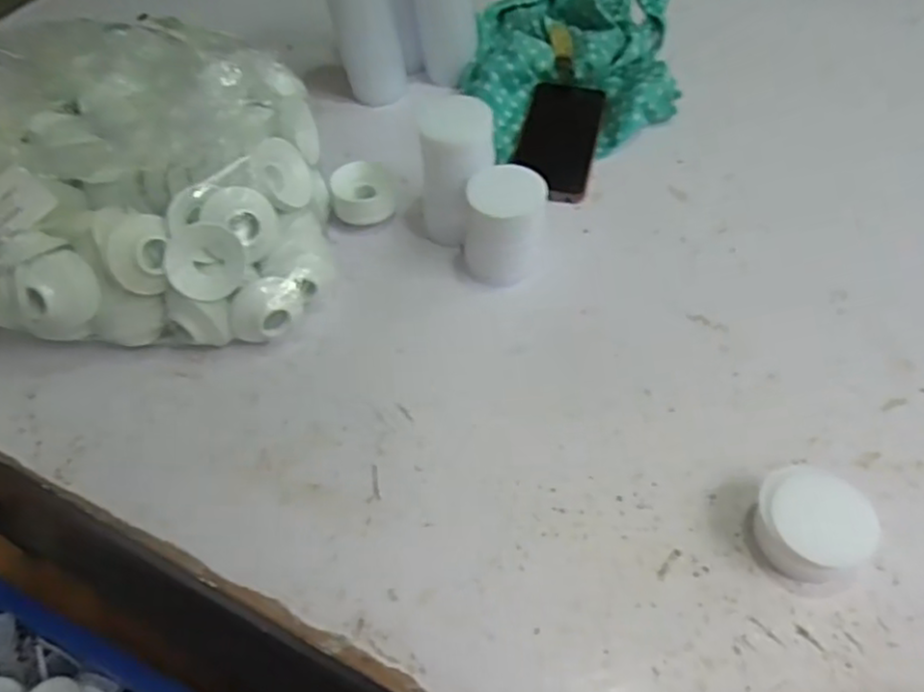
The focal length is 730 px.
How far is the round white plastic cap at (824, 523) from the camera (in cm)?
44.3
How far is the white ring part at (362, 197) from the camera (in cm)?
65.8
